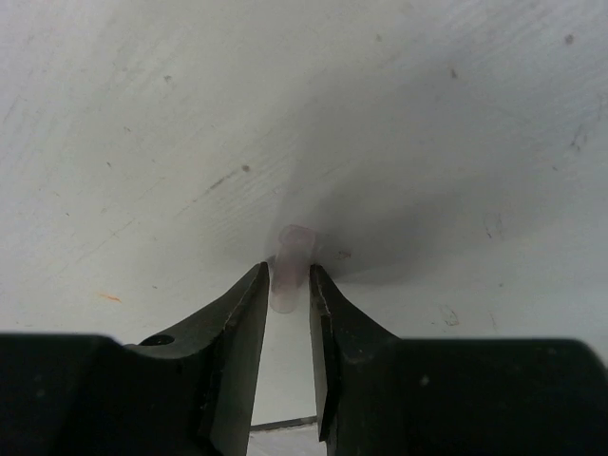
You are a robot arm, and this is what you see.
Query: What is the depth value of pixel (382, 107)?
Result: 9.8 centimeters
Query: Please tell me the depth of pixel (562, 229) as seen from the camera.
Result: 11.1 centimeters
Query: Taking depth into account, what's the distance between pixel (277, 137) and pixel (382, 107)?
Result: 3.1 centimeters
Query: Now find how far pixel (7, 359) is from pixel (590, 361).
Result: 5.3 centimeters
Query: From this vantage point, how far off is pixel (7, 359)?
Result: 3.3 centimeters
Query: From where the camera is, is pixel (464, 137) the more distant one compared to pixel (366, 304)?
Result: nope
